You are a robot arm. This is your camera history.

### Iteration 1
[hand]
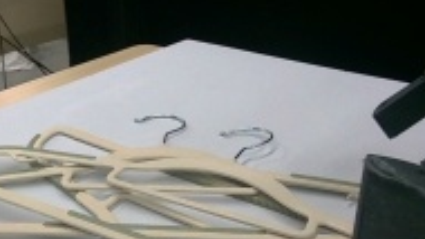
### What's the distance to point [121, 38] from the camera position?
approx. 146.2 centimeters

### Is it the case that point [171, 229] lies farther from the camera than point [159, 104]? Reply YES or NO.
NO

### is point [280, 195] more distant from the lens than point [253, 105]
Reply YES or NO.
NO

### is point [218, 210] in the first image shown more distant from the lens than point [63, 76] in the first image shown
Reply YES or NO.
NO


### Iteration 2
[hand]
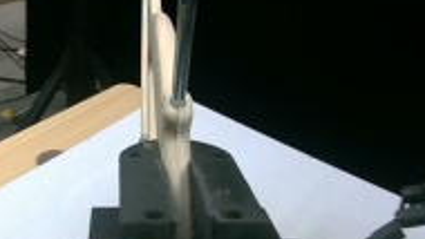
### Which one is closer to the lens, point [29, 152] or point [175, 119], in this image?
point [175, 119]

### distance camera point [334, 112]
approx. 115.2 centimeters


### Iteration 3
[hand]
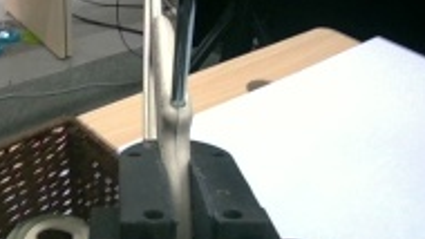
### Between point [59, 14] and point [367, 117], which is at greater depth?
point [59, 14]

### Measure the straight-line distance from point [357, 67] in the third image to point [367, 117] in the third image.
approx. 11.7 centimeters

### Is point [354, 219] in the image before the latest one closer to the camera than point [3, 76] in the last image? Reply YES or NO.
YES

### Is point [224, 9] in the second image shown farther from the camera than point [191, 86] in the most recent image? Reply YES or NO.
YES

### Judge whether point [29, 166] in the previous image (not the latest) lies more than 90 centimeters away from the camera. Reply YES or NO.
NO

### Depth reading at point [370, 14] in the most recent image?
approx. 132.4 centimeters

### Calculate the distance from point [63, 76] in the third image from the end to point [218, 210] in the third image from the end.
approx. 38.1 centimeters

